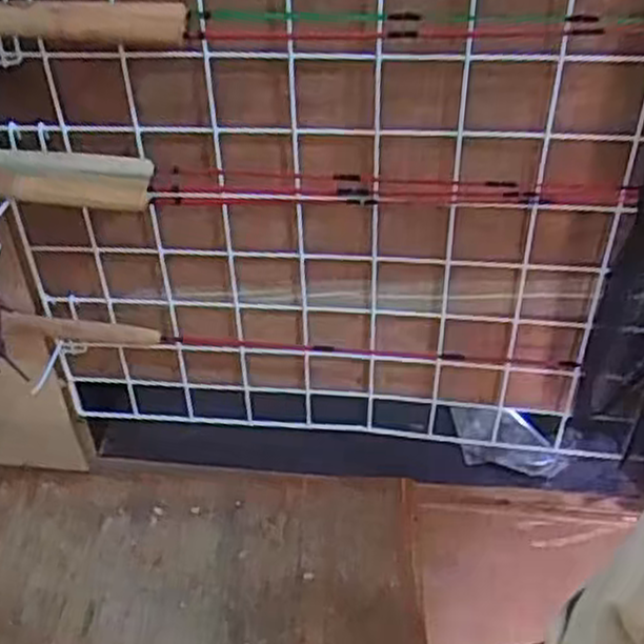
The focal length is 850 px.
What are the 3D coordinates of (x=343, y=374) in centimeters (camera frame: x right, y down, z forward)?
(1.9, 4.8, 77.8)

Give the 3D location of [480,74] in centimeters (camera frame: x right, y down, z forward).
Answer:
(10.6, -16.6, 57.3)

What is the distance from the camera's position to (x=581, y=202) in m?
0.628

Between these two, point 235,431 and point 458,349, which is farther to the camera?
point 235,431

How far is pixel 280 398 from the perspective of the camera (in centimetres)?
81.5

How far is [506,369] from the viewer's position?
2.459 ft

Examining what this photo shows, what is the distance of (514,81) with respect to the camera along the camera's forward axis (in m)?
0.578

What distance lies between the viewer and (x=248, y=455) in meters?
0.898

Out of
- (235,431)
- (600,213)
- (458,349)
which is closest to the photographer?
(600,213)

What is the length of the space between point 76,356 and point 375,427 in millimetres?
296

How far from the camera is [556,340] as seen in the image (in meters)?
0.727

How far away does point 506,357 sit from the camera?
738 mm

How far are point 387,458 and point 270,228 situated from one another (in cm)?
33.7

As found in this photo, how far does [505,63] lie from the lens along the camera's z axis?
0.564 meters

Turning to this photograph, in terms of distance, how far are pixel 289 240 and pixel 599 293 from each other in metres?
0.249

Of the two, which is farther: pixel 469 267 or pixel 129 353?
pixel 129 353

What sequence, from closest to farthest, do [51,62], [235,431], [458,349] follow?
1. [51,62]
2. [458,349]
3. [235,431]

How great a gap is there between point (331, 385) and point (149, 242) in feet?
0.718

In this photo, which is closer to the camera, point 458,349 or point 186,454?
point 458,349

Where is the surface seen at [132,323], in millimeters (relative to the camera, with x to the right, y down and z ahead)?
(-170, 1, 748)

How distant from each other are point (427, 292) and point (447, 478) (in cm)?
27.7

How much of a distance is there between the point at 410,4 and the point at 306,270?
0.779ft

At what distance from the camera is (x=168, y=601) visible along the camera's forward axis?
27.53 inches
